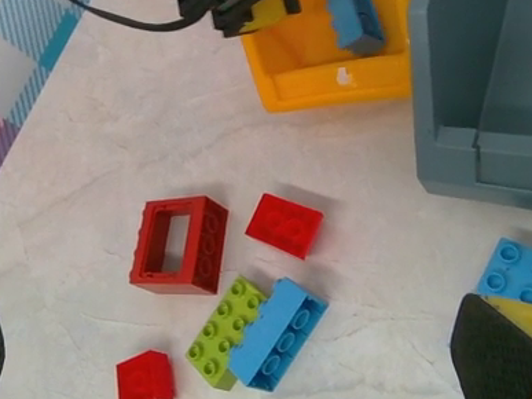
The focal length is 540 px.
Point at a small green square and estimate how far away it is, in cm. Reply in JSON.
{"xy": [222, 332], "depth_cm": 34.5}
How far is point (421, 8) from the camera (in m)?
0.256
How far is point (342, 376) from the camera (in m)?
0.309
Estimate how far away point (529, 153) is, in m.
0.251
